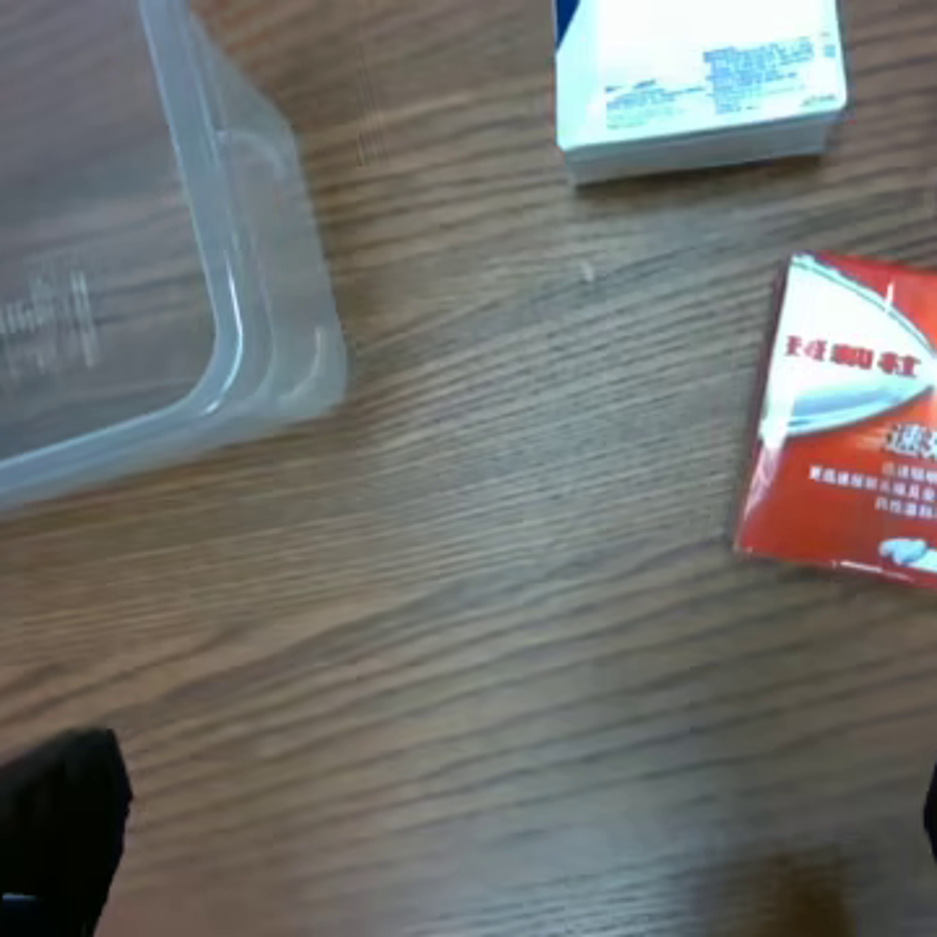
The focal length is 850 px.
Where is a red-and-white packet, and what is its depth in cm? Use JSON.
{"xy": [907, 347], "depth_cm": 23.4}
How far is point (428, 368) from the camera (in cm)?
28.8
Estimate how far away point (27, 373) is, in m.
0.314
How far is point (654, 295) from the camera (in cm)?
27.5
